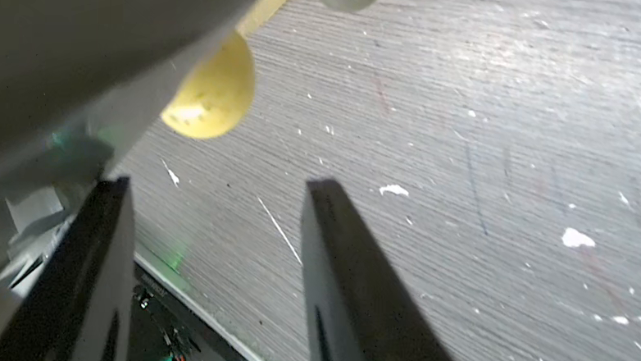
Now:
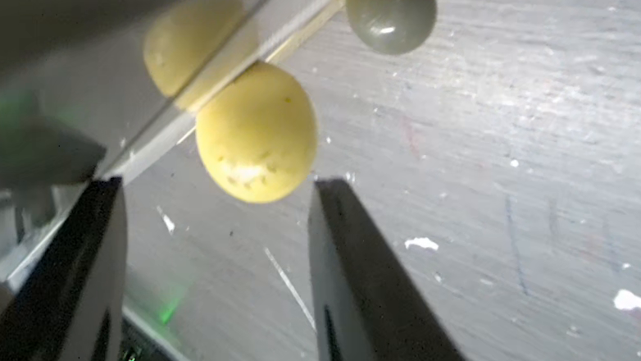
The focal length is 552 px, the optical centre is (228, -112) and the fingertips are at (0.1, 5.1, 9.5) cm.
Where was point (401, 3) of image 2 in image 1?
out of view
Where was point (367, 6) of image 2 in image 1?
out of view
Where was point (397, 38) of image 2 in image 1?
out of view
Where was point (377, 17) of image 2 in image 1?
out of view
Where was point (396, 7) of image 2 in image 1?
out of view
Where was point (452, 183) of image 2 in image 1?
[418, 133]
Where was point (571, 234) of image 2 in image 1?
[523, 178]
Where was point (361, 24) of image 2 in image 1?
out of view
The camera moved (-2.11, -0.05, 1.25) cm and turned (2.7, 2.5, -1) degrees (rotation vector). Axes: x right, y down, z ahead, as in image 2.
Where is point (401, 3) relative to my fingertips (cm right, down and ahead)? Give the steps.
In image 1: out of view, so can't triangulate
Depth: about 17.0 cm
Right of the camera: about 5.3 cm
Down from the camera: about 3.3 cm
From the fingertips = (right, down, depth) - fingertips = (5.3, 3.3, 17.0) - (0.1, 5.1, 9.5) = (5.2, -1.8, 7.5) cm
If I closed now, would that point be between the fingertips? no
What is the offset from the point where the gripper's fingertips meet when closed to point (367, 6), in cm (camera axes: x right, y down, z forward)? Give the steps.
In image 1: out of view, so can't triangulate
Depth: about 17.3 cm
Right of the camera: about 4.4 cm
Down from the camera: about 3.4 cm
From the fingertips = (right, down, depth) - fingertips = (4.4, 3.4, 17.3) - (0.1, 5.1, 9.5) = (4.3, -1.7, 7.8) cm
If I closed now, would that point be between the fingertips? no
